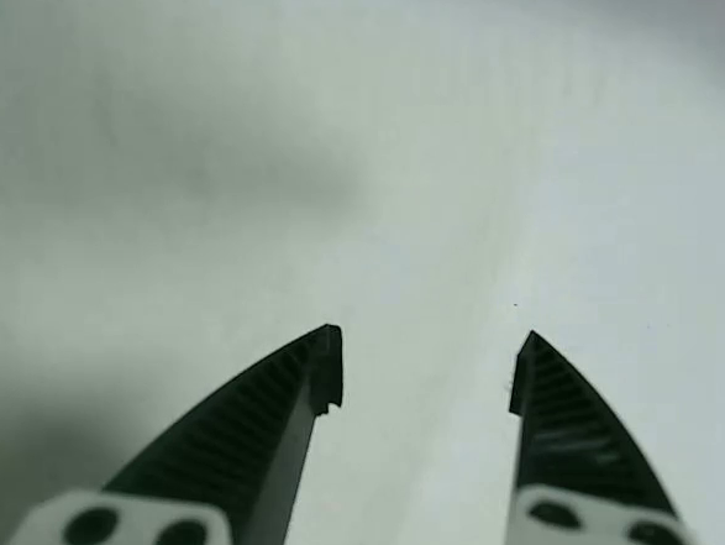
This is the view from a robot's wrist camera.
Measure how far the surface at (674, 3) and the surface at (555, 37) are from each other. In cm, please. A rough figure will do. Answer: 4 centimetres.
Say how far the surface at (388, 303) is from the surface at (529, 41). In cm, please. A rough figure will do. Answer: 10 centimetres.
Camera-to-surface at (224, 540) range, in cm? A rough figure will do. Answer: 7 centimetres.
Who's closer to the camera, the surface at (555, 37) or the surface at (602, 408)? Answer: The surface at (602, 408).
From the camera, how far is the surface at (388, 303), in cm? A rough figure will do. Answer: 18 centimetres.
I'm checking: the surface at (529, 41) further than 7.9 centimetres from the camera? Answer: Yes.
